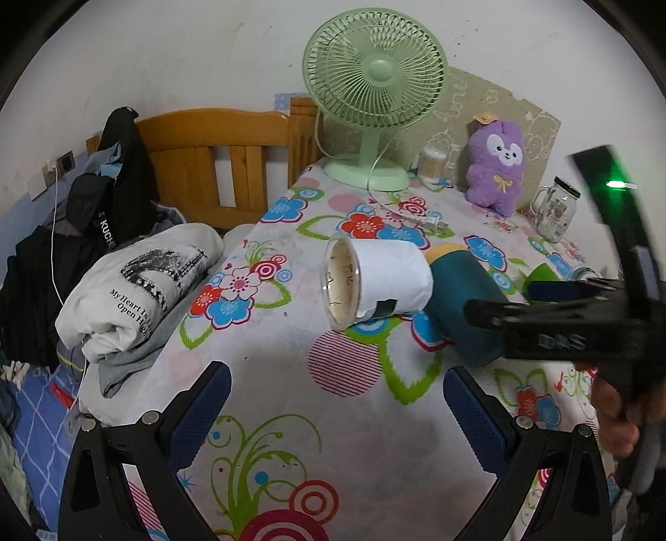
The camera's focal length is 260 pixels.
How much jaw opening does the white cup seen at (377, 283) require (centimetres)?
6.1 centimetres

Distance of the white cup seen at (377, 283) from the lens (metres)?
0.178 metres

